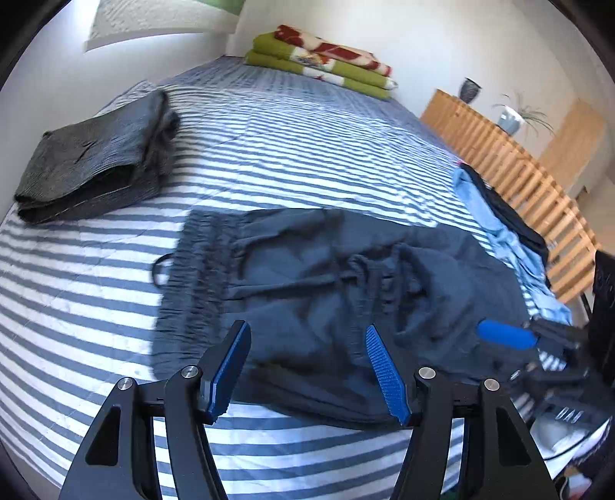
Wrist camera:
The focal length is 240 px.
how far away is the point at 334,202 from the camera in this shot
Report lengths in centimetres. No need to be exact. Leave out the unit.
33

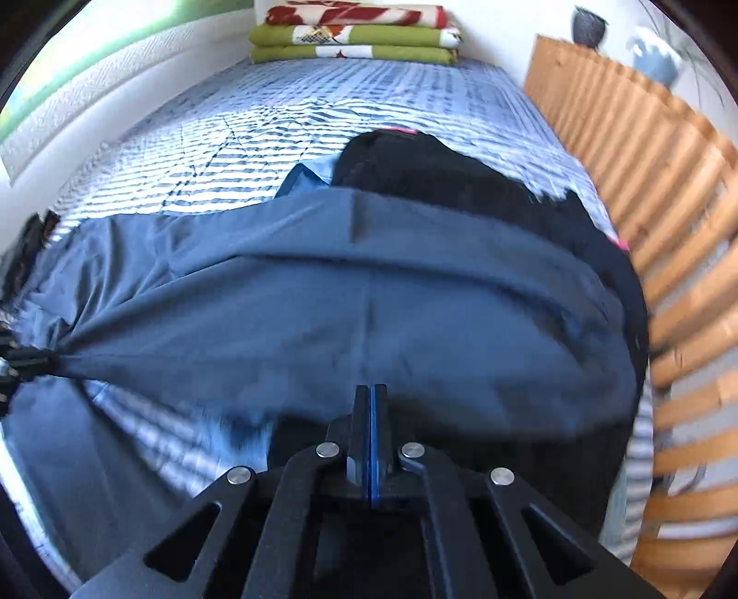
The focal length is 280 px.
how far away is the point at 583,159 from the camera in this shot
Report lengths in centimetres. No need to be exact. Leave out the unit.
37

